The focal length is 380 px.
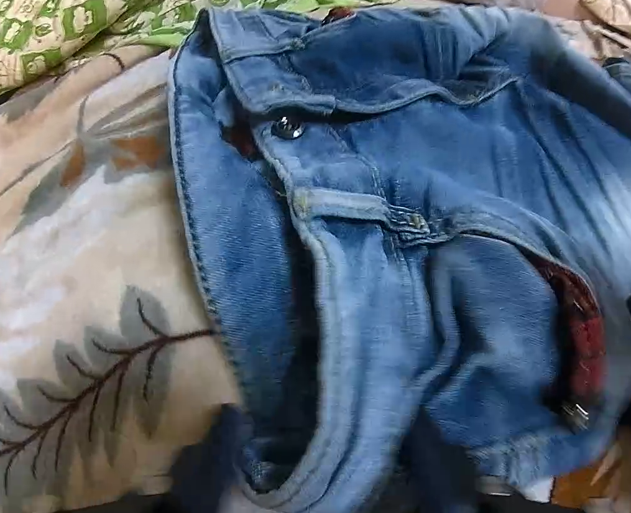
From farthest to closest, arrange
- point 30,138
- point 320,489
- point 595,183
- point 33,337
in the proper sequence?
point 30,138 > point 595,183 > point 33,337 > point 320,489

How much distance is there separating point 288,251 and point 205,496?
8.4 centimetres

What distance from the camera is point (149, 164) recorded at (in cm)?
20.3

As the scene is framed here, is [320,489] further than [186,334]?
No

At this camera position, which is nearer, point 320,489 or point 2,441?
point 320,489

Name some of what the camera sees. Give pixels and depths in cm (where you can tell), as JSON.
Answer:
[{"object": "blanket", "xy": [9, 286], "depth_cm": 15.5}, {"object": "jeans", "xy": [445, 235]}]

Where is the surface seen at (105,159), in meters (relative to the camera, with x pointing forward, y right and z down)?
(0.211, -0.132, -0.066)

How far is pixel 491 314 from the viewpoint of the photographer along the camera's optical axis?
123 millimetres

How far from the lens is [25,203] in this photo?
19.3cm

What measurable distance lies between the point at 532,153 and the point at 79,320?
25.4 centimetres

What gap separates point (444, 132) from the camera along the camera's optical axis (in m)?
0.191

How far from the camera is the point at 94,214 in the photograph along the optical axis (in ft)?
0.597

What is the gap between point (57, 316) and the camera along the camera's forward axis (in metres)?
0.144

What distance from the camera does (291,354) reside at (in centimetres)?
12.1

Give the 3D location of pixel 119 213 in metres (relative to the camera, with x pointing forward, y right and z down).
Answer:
(0.182, -0.103, -0.026)

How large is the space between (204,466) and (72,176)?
0.208m

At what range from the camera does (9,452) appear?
0.107 meters

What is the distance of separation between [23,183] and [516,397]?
0.307 meters
